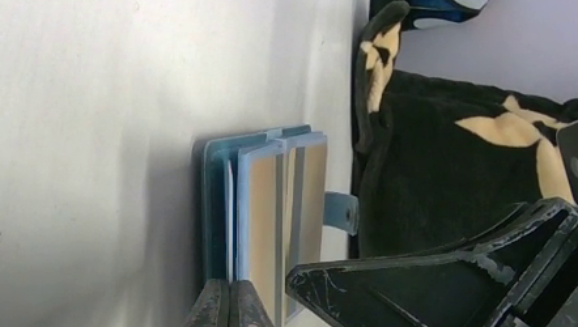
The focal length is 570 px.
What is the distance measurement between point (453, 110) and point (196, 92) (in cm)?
39.9

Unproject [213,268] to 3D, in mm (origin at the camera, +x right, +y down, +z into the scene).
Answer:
(-26, 36, 190)

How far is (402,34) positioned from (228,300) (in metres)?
0.775

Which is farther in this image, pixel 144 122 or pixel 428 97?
pixel 428 97

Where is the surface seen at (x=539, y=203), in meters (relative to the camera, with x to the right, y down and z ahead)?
(0.107, 0.018, 0.252)

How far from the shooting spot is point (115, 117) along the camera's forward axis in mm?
140

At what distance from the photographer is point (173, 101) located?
0.562ft

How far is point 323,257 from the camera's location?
16.02 inches

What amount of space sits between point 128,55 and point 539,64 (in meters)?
0.746

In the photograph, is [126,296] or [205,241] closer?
[126,296]

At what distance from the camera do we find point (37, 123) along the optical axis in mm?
111

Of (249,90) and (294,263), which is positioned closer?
(249,90)

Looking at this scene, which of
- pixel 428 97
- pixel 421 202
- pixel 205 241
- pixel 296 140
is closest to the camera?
pixel 205 241

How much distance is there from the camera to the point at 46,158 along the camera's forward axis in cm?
11.5

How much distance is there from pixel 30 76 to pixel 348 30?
1.213 ft

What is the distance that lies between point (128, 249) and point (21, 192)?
45 mm

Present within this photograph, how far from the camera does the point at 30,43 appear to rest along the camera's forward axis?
11.0 centimetres

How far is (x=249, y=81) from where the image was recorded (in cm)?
23.7

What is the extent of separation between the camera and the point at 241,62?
227 millimetres

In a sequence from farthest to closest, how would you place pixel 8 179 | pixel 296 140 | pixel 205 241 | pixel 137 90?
pixel 296 140, pixel 205 241, pixel 137 90, pixel 8 179

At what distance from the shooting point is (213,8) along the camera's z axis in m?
0.200

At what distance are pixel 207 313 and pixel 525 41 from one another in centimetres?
78.8

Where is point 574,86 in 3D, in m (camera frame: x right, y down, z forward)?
(0.362, -0.095, 0.769)
